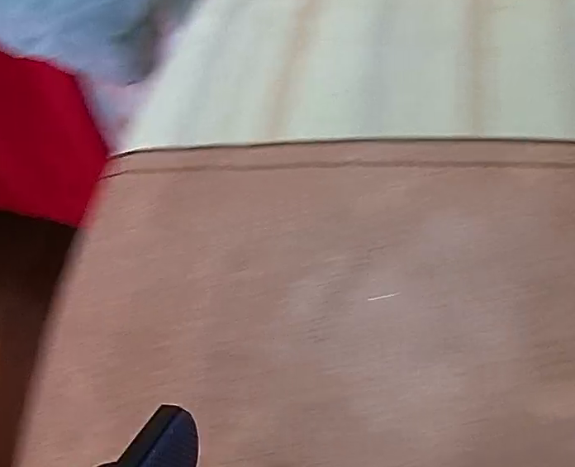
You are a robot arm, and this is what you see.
nearest to cam (the spot at pixel [492, 442]|the spot at pixel [129, 240]): spot at pixel [492, 442]
range to the pale striped runner at pixel [436, 8] (cm): 21.1
range the pale striped runner at pixel [436, 8] to the spot at pixel [196, 260] (cm): 15.4
closer: the spot at pixel [474, 308] or the spot at pixel [196, 260]: spot at pixel [474, 308]
